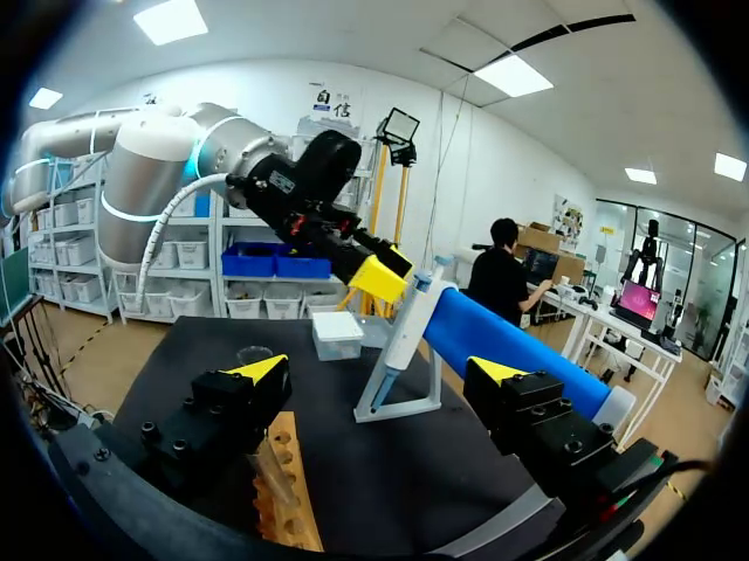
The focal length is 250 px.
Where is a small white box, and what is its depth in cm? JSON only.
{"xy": [337, 333], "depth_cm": 54.5}
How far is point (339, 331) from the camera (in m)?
0.555
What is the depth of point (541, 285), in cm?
146.9
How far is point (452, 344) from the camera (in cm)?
24.0
